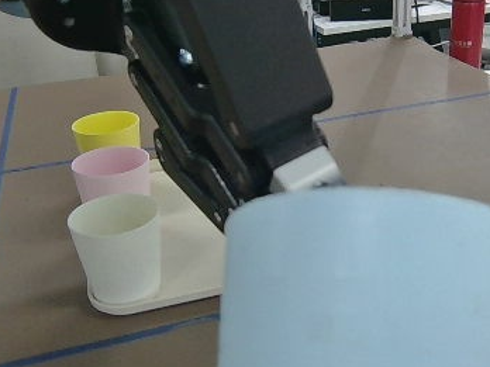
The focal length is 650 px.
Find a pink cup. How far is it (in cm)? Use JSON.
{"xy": [118, 170], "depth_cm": 68.5}
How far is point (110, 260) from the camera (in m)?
0.540
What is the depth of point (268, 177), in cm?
22.4
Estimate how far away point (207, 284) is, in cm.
60.0
